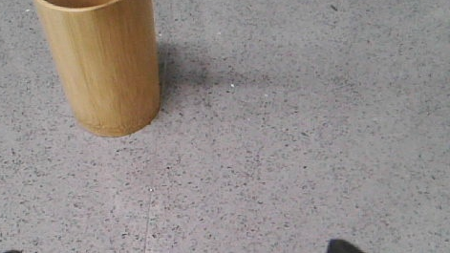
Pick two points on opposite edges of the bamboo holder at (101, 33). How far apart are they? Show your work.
Real size ≈ 7.6 cm
Edges: (53, 55), (153, 20)
Apparent size = √((153 - 53)² + (55 - 20)²) = 106 px
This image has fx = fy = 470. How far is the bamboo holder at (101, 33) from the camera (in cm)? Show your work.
Distance = focal length × real size / apparent size = 470 × 7.6 / 106 = 33.7 cm
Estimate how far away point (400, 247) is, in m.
0.327
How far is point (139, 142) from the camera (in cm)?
39.2
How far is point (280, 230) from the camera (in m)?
0.339
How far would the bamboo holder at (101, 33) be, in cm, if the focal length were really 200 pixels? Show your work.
Distance = focal length × real size / apparent size = 200 × 7.6 / 106 = 14.3 cm
